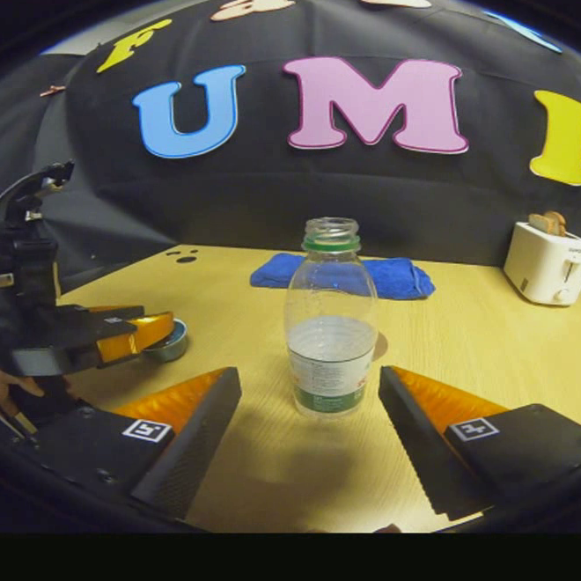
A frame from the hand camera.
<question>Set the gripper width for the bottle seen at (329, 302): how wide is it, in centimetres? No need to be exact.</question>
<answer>6</answer>
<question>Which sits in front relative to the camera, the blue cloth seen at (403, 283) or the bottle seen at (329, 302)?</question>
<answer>bottle</answer>
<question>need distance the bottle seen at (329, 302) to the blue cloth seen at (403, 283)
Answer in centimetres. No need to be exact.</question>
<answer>41</answer>
